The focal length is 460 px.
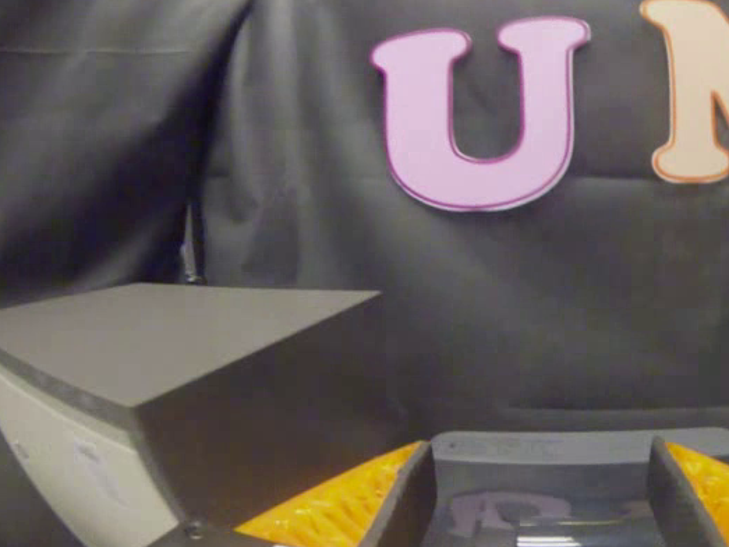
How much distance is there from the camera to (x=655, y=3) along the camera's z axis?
0.412m

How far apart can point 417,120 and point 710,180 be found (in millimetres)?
387

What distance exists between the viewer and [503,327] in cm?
56.2

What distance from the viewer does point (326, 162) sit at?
2.061 ft

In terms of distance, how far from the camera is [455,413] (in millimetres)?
613

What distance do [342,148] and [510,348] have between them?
383 mm

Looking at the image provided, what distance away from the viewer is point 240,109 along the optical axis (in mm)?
669

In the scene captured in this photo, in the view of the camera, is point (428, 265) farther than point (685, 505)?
Yes

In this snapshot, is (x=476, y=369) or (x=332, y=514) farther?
(x=476, y=369)

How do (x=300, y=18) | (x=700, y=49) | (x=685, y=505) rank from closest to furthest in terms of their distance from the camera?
(x=685, y=505)
(x=700, y=49)
(x=300, y=18)

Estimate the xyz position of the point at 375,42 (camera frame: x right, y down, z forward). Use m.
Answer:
(-0.015, -0.370, 0.584)

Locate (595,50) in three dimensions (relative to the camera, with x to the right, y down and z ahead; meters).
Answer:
(0.262, -0.330, 0.460)

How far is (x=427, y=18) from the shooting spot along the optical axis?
548 millimetres

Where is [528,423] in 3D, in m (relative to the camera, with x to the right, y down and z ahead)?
(0.213, 0.241, 0.573)

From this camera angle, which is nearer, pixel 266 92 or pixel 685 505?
pixel 685 505

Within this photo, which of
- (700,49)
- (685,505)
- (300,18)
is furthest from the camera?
(300,18)

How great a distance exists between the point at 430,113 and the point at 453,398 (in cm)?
43.9

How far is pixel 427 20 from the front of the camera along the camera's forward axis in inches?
21.58

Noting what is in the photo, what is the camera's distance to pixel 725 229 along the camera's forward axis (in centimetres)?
42.5

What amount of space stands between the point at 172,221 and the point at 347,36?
423 mm

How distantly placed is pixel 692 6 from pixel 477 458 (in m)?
0.711

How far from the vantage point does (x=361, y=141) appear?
605 millimetres

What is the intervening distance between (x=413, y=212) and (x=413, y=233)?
31mm
